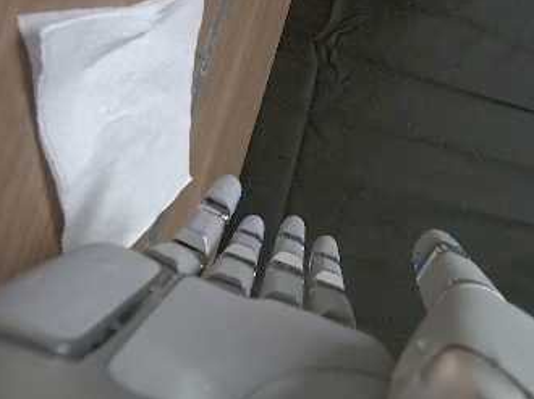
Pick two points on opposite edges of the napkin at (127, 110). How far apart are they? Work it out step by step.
Actual span ≈ 14.9 cm
Opposite edges: (110, 9), (147, 230)
Span in the image = sqrt((147 - 110)^2 + (230 - 9)^2) = 224 px
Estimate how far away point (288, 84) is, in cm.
57.8
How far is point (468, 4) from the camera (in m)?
0.60
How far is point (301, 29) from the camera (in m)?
0.58
